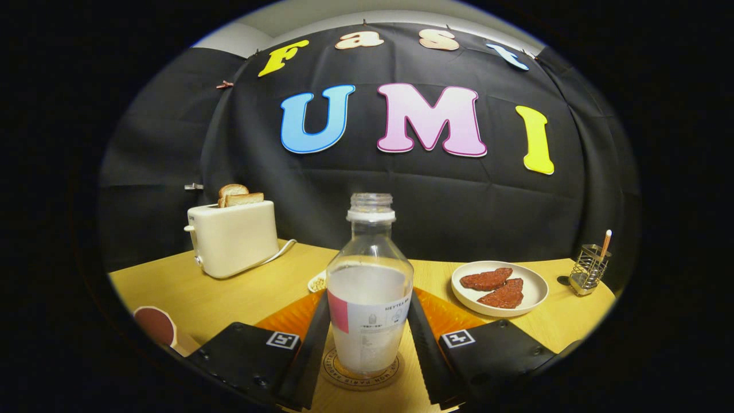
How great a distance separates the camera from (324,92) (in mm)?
535

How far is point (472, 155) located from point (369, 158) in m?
0.309

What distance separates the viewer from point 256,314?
0.193 meters

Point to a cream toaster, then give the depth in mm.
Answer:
(233, 238), 298 mm

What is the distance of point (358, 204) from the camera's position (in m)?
0.112

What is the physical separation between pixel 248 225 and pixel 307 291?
0.673 feet

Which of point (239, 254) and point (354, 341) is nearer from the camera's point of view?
point (354, 341)

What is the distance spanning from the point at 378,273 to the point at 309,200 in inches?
21.90

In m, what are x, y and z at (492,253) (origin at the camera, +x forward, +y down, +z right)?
(0.499, 0.145, 0.385)

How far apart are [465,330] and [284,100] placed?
0.887 m

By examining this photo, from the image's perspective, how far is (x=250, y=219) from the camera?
34.3 cm

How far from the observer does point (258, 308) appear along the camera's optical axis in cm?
20.8

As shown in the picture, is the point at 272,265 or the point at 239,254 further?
the point at 272,265

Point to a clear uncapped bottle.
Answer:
(370, 258)

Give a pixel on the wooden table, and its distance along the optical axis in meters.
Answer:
(241, 299), 0.220 meters

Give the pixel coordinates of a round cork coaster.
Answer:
(340,368)

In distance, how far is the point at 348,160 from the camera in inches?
21.92

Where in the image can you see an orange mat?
(286, 316)

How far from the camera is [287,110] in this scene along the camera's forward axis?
57.8 cm

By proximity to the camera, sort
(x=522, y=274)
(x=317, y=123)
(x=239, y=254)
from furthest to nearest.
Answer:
(x=317, y=123) > (x=239, y=254) > (x=522, y=274)

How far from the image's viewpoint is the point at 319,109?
55.1 centimetres

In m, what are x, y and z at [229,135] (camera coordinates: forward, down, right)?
(0.670, -0.458, -0.725)

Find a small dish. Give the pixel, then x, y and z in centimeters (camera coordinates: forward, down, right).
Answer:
(316, 281), at (29.8, 13.5, -9.6)
